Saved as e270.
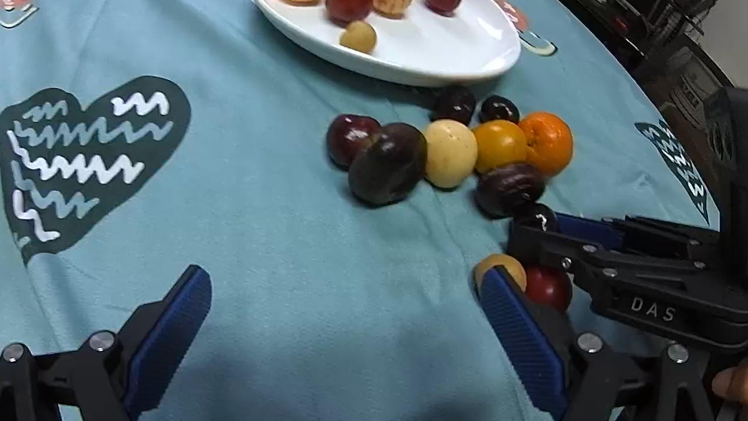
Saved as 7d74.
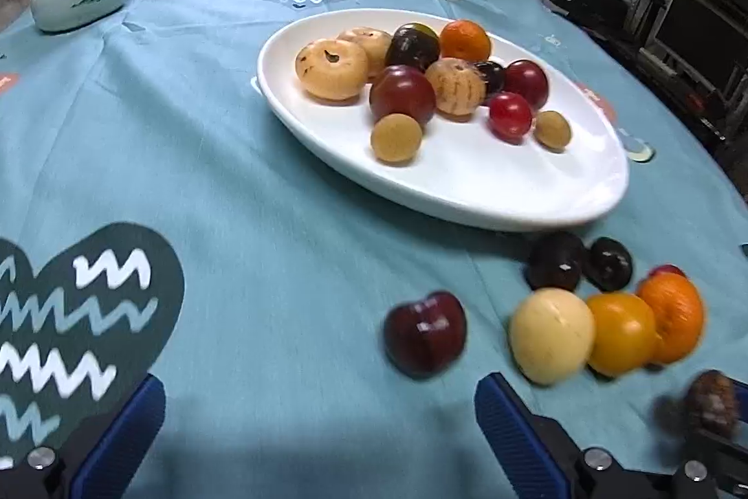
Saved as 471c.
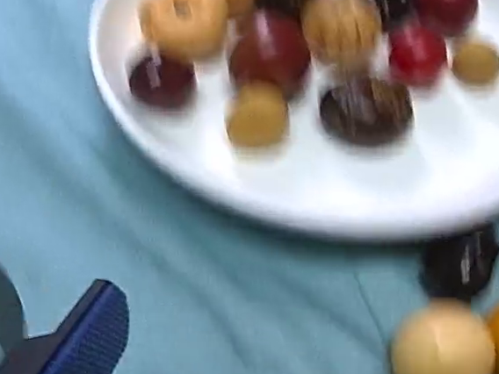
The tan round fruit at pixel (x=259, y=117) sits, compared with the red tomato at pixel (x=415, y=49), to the left in the photo.
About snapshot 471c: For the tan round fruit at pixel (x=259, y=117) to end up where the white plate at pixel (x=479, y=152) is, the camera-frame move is 4.1 inches to the right, 0.6 inches down and 1.4 inches forward.
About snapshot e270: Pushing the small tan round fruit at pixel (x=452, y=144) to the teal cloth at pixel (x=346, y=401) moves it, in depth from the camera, closer
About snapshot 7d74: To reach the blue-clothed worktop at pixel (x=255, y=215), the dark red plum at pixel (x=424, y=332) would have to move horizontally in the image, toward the left.
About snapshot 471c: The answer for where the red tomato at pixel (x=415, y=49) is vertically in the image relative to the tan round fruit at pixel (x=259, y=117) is up.
